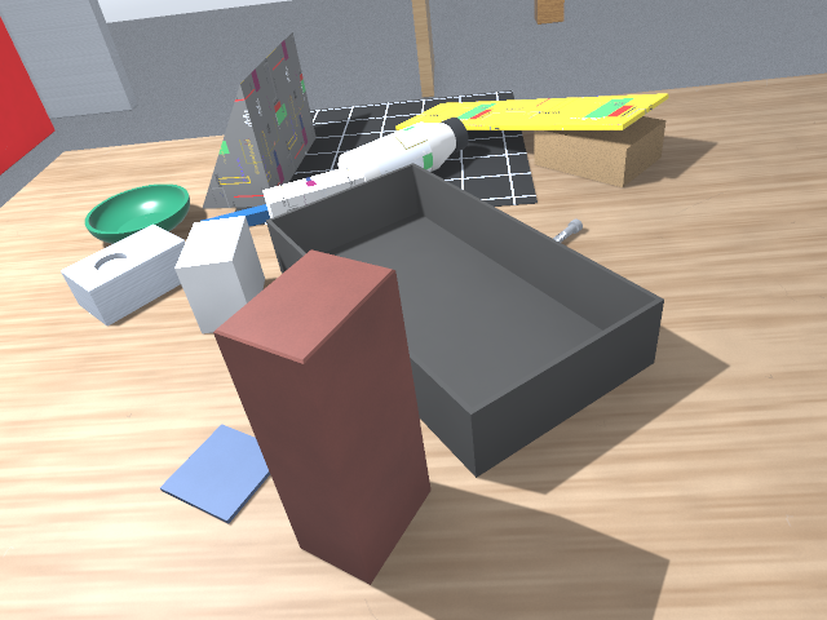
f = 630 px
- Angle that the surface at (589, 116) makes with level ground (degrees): 11 degrees
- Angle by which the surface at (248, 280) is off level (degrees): 90 degrees
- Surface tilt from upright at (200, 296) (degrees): 0 degrees
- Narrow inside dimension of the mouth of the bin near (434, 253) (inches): 5 inches
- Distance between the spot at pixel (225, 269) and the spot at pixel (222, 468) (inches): 5 inches
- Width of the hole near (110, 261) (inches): 1 inch
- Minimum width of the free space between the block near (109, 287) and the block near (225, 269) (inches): 1 inch
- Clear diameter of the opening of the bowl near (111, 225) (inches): 3 inches
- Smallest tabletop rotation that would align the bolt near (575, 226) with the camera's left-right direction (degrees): 45 degrees
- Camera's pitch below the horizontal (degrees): 37 degrees
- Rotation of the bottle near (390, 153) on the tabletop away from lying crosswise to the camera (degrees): 38 degrees
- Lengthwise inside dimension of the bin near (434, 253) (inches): 9 inches
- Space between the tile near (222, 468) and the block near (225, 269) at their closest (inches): 3 inches
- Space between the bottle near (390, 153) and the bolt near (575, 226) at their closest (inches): 6 inches
